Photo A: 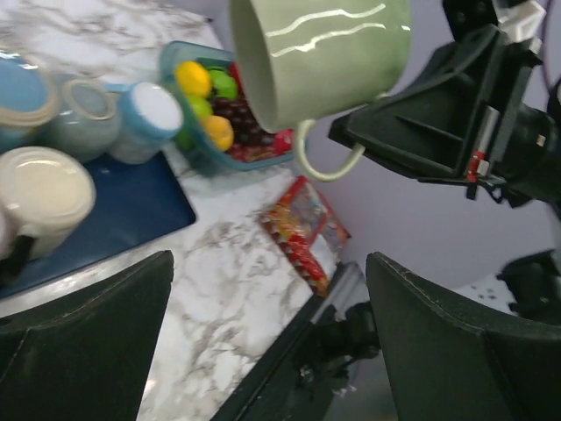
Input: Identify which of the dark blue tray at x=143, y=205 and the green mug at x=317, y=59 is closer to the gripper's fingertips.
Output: the green mug
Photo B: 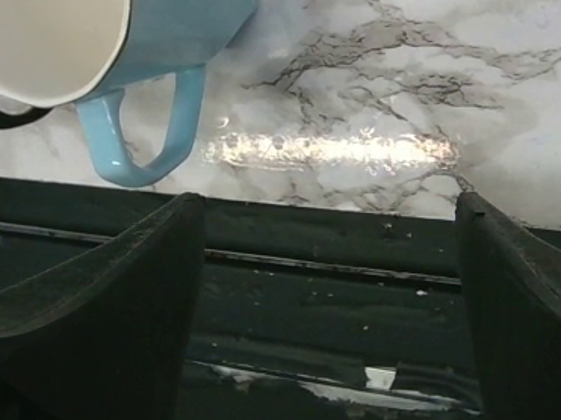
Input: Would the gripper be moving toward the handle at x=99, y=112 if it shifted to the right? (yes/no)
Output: no
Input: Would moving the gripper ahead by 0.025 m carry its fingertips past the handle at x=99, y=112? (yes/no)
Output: no
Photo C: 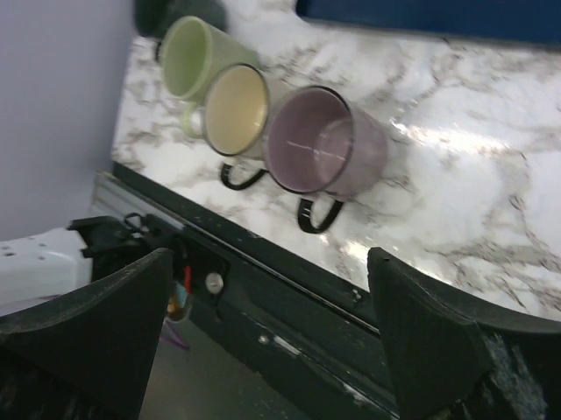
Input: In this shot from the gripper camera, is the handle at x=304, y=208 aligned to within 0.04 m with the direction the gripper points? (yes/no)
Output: no
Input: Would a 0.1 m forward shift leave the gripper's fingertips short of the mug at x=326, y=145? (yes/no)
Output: yes
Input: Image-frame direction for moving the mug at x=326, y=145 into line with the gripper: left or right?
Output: left
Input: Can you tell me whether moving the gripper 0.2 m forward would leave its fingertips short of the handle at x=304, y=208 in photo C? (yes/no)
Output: no
